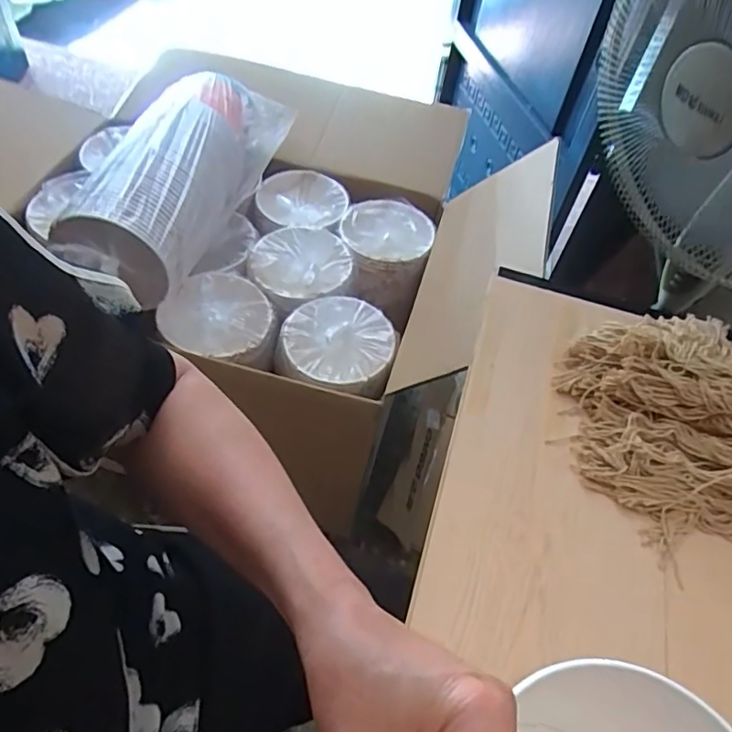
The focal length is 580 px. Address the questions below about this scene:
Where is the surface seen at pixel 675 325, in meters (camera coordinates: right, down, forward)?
(0.327, -0.043, 0.609)

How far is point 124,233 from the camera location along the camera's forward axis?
2.368ft

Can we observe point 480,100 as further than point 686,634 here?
Yes

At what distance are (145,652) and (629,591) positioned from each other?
37.8 cm

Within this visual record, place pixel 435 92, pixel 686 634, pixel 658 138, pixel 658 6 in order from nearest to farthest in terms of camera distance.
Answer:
pixel 686 634 → pixel 658 138 → pixel 658 6 → pixel 435 92

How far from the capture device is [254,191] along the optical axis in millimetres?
1043

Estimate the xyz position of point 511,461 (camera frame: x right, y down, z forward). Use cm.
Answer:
(13.6, 8.9, 53.8)

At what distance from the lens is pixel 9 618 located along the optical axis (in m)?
0.26

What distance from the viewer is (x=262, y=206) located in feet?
3.35

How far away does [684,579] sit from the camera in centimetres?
48.2

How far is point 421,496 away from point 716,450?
2.338 feet

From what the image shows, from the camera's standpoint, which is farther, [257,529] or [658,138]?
[658,138]

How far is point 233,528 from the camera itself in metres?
0.32

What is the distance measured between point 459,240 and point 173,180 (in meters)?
0.49

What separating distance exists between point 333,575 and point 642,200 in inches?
33.19

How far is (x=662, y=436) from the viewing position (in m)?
0.54

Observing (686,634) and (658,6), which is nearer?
(686,634)

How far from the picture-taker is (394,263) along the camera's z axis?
98.6cm

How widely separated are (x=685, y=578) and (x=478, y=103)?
55.08 inches

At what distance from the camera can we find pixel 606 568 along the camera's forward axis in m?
0.48

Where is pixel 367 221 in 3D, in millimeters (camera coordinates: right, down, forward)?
(2, -256, 1026)

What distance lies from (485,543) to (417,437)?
0.73 meters

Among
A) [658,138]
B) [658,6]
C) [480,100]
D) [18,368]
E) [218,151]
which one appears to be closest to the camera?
[18,368]
